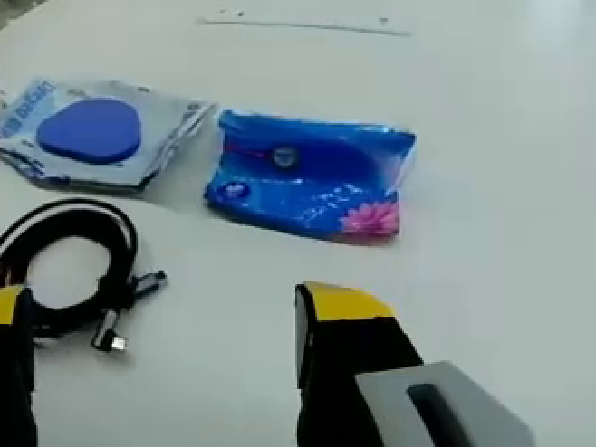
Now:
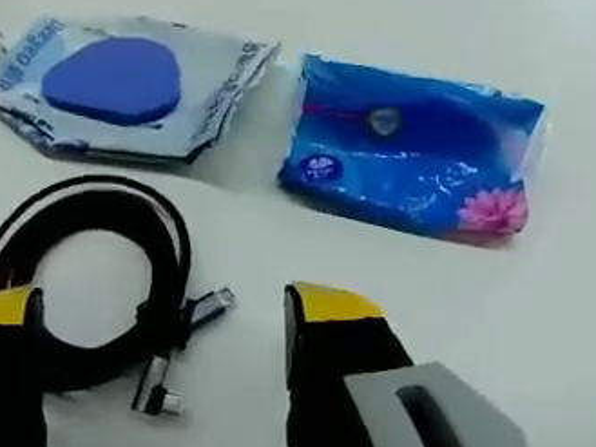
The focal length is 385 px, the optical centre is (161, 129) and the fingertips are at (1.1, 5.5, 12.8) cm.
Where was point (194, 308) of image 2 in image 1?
[137, 283]
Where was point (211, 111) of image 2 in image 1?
[158, 152]
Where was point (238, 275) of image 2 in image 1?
[170, 264]
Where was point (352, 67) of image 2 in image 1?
[260, 118]
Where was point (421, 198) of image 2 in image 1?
[311, 211]
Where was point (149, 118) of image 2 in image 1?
[115, 159]
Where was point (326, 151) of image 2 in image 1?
[240, 179]
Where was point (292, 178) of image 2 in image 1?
[212, 198]
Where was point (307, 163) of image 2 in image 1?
[224, 188]
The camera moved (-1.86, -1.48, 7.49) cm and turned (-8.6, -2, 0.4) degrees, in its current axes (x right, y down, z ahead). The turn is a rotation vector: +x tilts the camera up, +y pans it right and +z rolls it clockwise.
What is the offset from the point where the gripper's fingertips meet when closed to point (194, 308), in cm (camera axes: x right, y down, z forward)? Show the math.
In image 1: (137, 283)
Lens distortion: noticeable, but triangulation still works here
Without the rotation = (137, 283) rotated by (8.6, 2, -0.4) degrees = (152, 219)
Disparity in y = 219 - 308 = -89 px
Pixels from centre = 219 - 129 = 90 px
Depth = (focal length * move down - pixels from centre * move ahead) / disparity = (385 * (-1.48) - 90 * 7.49) / (-89) = (-569.8 - 674.1) / (-89) = -1243.9 / (-89) = 14.0 cm
Right of the camera ≈ 1.3 cm
Down from the camera ≈ 7.2 cm
Offset = (right, down, depth) - fingertips = (1.3, 7.2, 14.0) - (1.1, 5.5, 12.8) = (0.2, 1.7, 1.2) cm
Between the fingers? maybe
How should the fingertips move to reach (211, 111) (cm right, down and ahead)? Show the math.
In image 1: (158, 152)
Lens distortion: small
Without the rotation = (158, 152) rotated by (8.6, 2, -0.4) degrees = (171, 94)
Disparity in x = 171 - 211 = -40 px
Pixels from centre = 171 - 161 = 10 px
Depth = (focal length * move right - pixels from centre * move ahead) / disparity = (385 * (-1.86) - 10 * 7.49) / (-40) = (-716.1 - 74.9) / (-40) = -791 / (-40) = 19.8 cm
Right of the camera = (x - centre x) * depth / focal length = (211 - 161) * 19.8 / 385 = 2.6 cm
Down from the camera = (y - centre y) * depth / focal length = (111 - 129) * 19.8 / 385 = -0.9 cm
Offset = (right, down, depth) - fingertips = (2.6, -0.9, 19.8) - (1.1, 5.5, 12.8) = (1.5, -6.4, 7.0) cm
Between the fingers? no
